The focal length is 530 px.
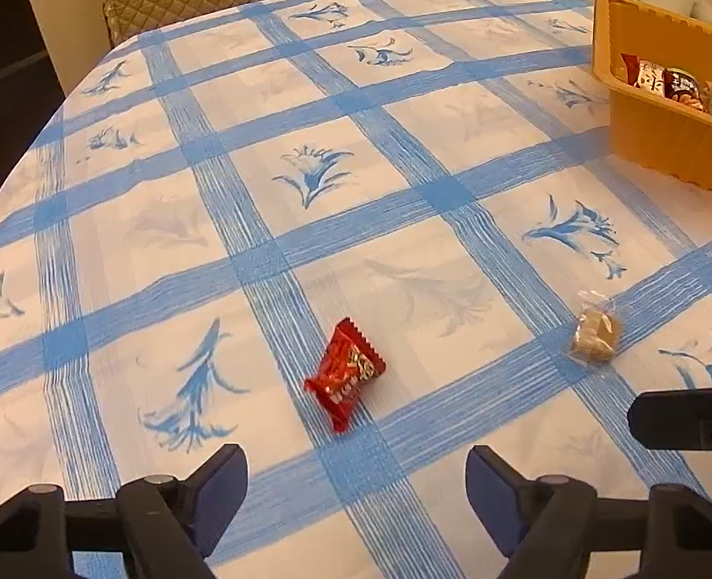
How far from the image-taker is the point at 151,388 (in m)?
0.232

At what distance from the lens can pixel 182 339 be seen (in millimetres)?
248

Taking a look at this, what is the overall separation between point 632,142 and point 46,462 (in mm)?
388

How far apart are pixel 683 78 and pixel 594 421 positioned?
1.130ft

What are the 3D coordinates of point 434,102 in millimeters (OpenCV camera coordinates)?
(57, -137, 370)

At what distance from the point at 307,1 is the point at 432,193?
0.345 m

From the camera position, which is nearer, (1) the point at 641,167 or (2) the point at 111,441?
(2) the point at 111,441

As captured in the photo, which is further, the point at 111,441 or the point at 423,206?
the point at 423,206

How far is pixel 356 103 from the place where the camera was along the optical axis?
372 mm

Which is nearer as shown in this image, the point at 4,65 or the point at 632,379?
the point at 632,379

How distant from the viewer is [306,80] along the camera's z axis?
39.8cm

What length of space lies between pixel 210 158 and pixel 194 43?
20.8cm

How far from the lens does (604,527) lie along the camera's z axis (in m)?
0.081

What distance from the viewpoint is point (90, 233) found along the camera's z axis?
0.300 m

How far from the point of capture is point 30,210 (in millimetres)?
319

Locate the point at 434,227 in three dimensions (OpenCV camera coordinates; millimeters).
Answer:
(43, -34, 287)

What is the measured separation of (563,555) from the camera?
68 mm

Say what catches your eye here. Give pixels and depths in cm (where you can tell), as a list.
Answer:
- red wrapped candy [344, 375]: 21.0 cm
- clear-wrapped brown snack [594, 332]
